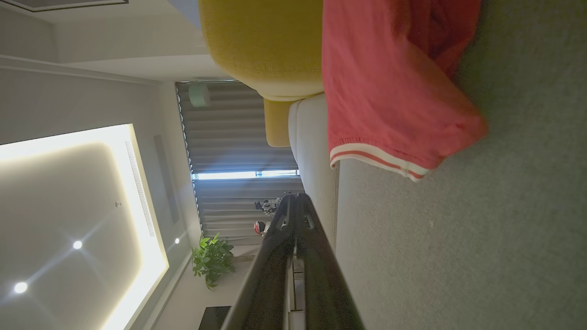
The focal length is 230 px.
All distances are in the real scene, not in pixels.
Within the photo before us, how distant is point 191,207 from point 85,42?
287.6 cm

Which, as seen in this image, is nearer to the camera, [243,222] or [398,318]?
[398,318]

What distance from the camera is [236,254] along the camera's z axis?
3.914 metres

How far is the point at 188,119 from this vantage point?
3699mm

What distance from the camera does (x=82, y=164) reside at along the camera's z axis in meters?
2.153

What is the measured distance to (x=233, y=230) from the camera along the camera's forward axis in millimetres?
4340

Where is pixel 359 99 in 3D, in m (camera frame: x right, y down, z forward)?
(0.045, -0.057, 0.155)

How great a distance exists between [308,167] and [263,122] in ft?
9.913

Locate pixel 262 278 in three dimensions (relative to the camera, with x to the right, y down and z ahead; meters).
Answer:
(-0.009, 0.027, 0.063)

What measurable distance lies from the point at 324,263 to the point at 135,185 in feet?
11.271

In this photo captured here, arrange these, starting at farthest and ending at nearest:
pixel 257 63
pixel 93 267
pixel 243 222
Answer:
pixel 243 222 → pixel 93 267 → pixel 257 63

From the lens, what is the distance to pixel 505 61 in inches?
4.37

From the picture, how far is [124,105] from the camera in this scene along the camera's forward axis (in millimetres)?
2736

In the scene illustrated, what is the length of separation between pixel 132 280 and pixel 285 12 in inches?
132.67

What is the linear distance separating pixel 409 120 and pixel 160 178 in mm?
3954

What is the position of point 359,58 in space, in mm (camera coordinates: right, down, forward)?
(40, -75, 135)

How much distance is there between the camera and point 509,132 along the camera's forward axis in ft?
0.370

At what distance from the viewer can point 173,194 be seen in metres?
3.766

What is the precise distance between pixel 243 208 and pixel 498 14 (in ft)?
14.099

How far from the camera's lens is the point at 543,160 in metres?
0.099

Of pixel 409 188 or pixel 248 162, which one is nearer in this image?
pixel 409 188

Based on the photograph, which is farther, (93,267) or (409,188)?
(93,267)

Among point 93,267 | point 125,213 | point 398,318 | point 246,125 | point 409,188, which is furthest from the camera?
point 246,125
